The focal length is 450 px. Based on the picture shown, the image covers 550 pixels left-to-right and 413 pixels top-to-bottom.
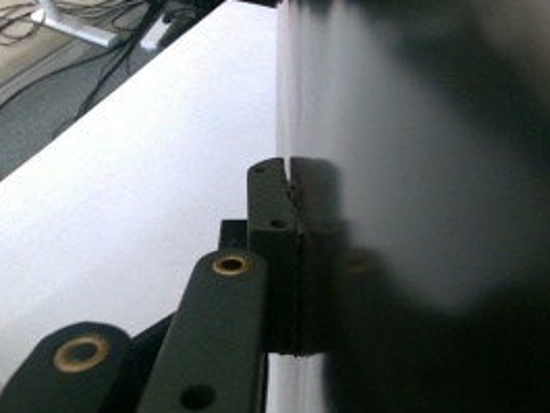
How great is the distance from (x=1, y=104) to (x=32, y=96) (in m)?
0.114

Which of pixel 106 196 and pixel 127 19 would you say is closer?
pixel 106 196

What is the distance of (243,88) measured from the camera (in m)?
0.459

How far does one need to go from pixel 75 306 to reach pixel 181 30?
170.5cm

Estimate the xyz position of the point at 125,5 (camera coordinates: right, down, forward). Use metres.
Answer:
(-0.671, -0.905, 1.995)

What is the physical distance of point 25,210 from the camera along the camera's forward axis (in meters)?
0.381

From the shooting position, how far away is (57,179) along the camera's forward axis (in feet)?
1.317

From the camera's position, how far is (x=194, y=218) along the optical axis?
359mm

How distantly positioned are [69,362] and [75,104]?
1.710 metres

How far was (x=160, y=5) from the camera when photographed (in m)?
1.921

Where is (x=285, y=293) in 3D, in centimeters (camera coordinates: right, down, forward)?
(0.2, 1.8, 9.1)

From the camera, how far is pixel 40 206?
0.383 meters

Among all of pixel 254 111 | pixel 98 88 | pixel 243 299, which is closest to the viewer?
pixel 243 299

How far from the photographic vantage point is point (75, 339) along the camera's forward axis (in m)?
0.062

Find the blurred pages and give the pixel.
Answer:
(449, 162)

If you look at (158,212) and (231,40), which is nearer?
(158,212)

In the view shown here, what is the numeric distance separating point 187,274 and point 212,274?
0.261 m

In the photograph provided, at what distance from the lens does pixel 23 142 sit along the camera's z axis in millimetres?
1476
